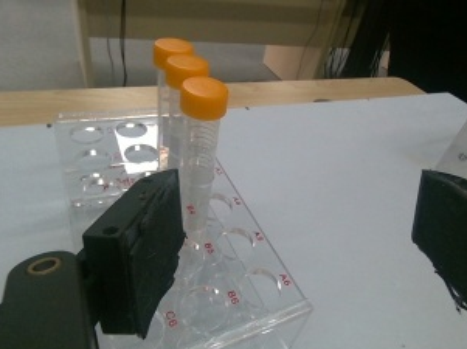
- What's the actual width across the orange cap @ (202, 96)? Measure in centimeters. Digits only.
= 2.0
